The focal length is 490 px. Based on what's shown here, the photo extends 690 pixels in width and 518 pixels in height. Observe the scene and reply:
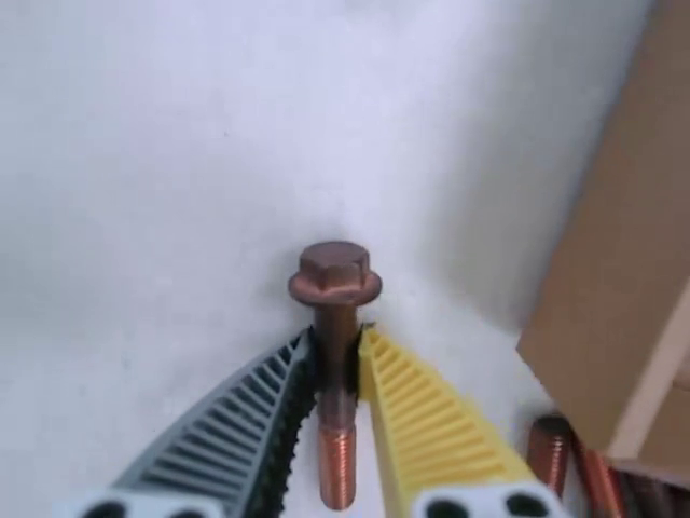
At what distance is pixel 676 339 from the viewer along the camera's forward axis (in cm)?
7.9

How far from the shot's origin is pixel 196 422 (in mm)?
91

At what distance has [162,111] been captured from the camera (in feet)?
0.35

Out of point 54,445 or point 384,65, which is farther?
point 54,445

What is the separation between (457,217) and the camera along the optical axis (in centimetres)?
11.6

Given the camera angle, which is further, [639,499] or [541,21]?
[639,499]

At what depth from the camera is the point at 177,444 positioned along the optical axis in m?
0.09

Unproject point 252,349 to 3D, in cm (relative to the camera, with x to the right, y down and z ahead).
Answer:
(-2.4, 2.3, 12.7)

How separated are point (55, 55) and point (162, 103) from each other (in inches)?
0.93

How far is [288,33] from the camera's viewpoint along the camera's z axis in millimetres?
103

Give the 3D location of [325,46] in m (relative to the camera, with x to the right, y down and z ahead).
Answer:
(-0.004, -0.046, 0.104)

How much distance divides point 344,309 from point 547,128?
61 millimetres

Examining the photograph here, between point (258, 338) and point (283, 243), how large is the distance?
2.7cm

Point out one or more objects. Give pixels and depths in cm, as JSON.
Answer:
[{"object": "copper bolt", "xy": [335, 283], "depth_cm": 10.3}]

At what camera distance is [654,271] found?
8.5 cm

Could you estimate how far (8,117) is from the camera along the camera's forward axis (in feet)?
0.35

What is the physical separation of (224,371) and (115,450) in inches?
1.61
